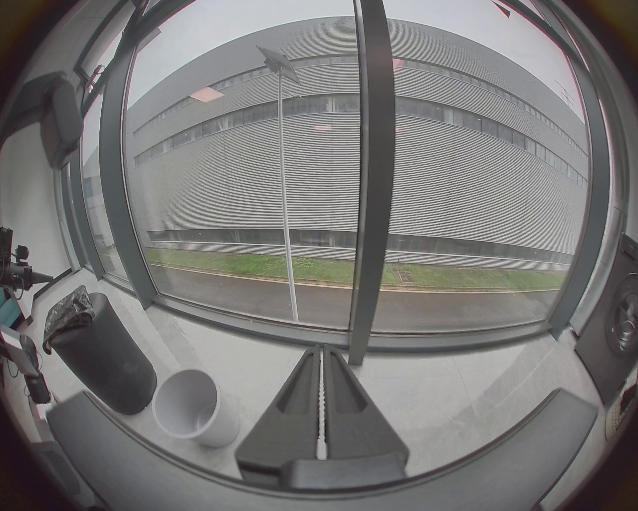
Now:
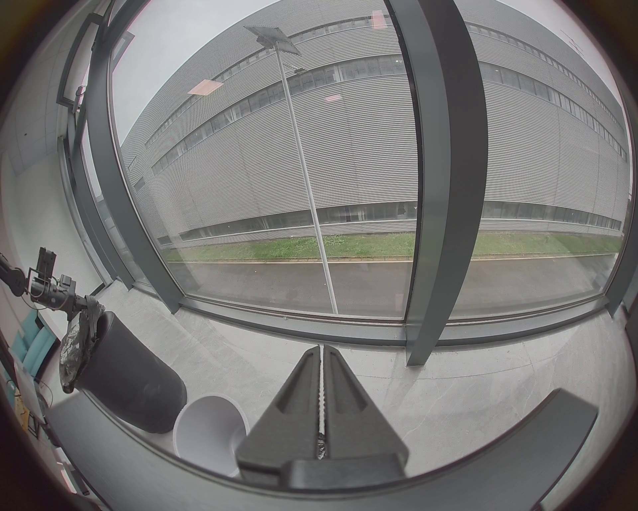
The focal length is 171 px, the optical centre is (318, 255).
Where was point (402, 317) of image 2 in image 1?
[346, 327]
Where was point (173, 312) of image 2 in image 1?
[145, 308]
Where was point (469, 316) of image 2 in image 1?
[404, 331]
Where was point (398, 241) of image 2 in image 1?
[343, 266]
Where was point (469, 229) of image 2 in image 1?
[380, 262]
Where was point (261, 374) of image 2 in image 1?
[226, 366]
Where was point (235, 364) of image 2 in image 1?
[203, 357]
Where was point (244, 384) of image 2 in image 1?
[210, 374]
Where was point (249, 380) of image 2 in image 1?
[216, 370]
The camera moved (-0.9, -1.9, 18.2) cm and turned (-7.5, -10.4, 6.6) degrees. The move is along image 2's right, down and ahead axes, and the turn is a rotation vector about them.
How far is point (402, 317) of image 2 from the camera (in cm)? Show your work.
Match in image 1: (346, 327)
Lens distortion: too large to triangulate
Depth by eye ≈ 59.4 cm
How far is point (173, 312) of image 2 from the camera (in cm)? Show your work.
Match in image 1: (145, 308)
Lens distortion: too large to triangulate
Depth by eye ≈ 94.2 cm
